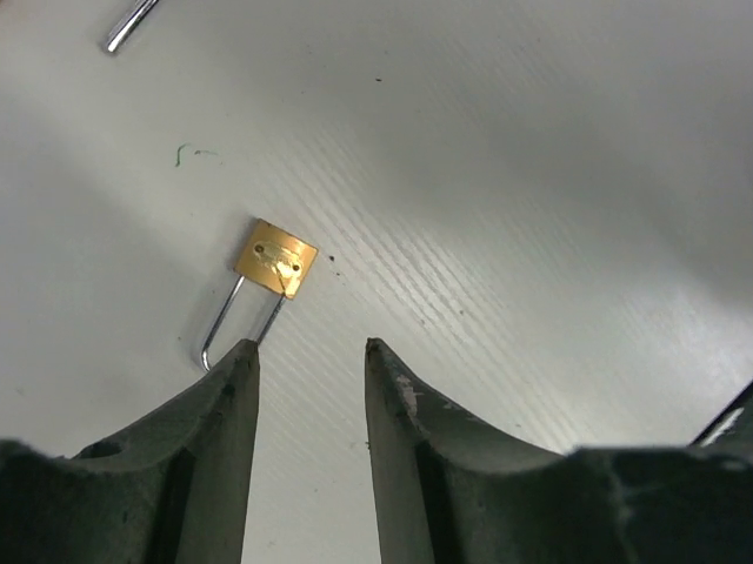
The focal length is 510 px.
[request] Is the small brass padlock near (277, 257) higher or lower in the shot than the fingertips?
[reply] higher
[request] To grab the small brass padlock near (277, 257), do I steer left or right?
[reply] left
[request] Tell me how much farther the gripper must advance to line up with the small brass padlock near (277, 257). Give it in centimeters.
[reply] 7.0 centimeters
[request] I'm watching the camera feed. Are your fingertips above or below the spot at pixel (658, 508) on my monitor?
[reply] above
